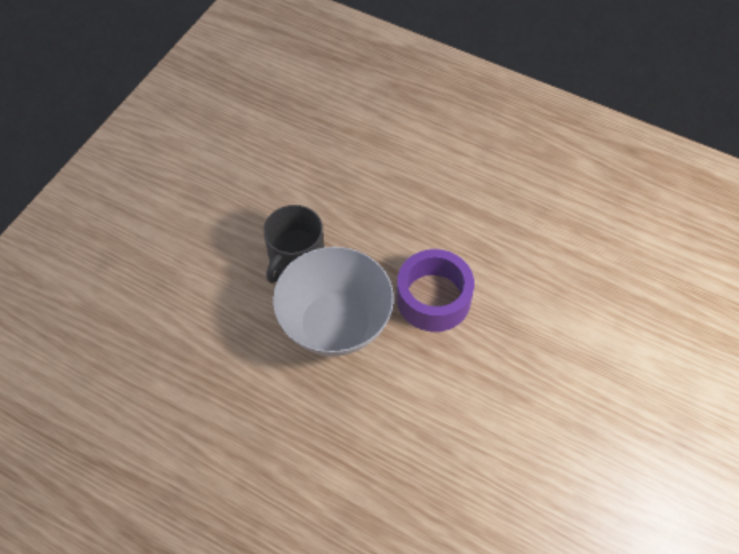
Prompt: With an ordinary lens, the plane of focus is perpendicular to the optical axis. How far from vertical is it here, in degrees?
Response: about 60°

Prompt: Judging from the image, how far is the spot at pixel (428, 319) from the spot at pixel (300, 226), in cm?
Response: about 23.8 centimeters

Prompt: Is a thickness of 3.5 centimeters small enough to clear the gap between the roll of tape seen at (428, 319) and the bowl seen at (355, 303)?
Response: no

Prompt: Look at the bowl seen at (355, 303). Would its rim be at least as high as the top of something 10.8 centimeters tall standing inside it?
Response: no

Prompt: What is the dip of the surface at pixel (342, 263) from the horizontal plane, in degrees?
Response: about 68°

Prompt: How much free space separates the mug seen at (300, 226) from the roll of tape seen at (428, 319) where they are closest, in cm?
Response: about 11.3 centimeters

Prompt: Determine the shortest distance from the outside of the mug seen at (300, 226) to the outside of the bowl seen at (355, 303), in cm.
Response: about 0.7 centimeters

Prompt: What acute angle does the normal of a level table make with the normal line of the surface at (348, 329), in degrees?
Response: about 0°

